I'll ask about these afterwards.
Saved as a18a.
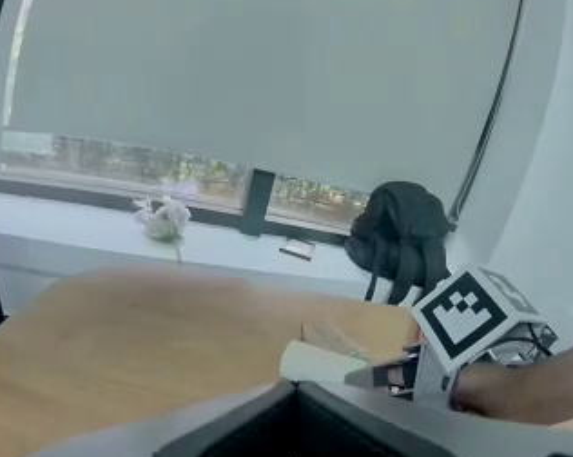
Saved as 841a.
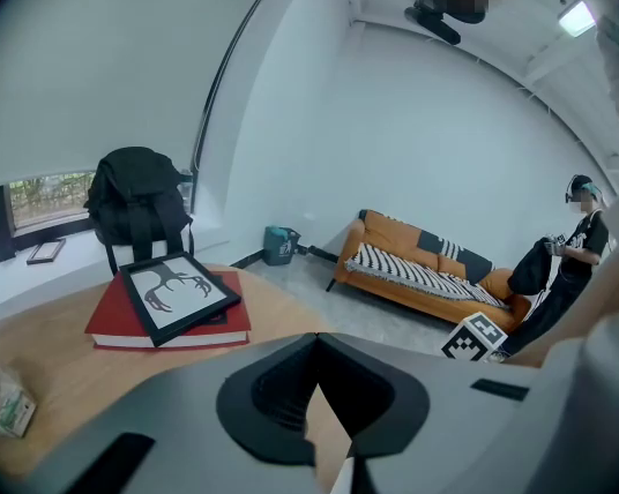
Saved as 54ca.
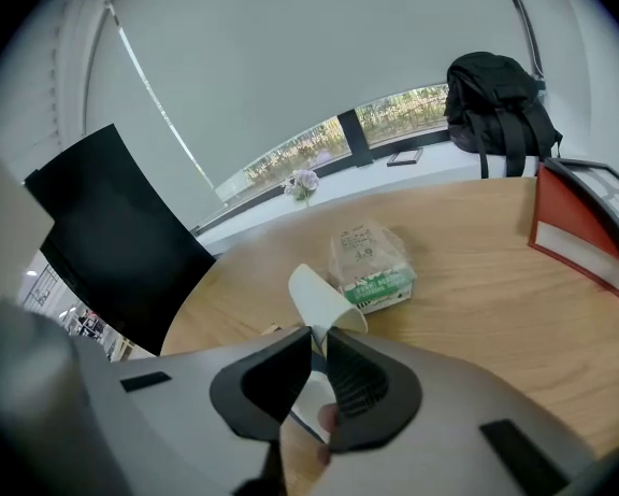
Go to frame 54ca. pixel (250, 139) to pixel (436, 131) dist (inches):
30.9
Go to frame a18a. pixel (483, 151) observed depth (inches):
40.9
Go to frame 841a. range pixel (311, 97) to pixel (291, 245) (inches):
48.0
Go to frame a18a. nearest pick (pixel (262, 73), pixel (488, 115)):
pixel (262, 73)
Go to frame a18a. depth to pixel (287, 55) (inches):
29.2
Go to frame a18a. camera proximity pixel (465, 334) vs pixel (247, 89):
pixel (465, 334)
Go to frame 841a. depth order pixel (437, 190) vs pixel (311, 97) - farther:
pixel (437, 190)
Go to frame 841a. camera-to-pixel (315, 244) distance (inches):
71.9
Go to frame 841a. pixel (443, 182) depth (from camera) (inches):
51.3
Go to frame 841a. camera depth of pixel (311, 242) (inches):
71.6
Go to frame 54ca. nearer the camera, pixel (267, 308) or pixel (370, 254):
pixel (370, 254)
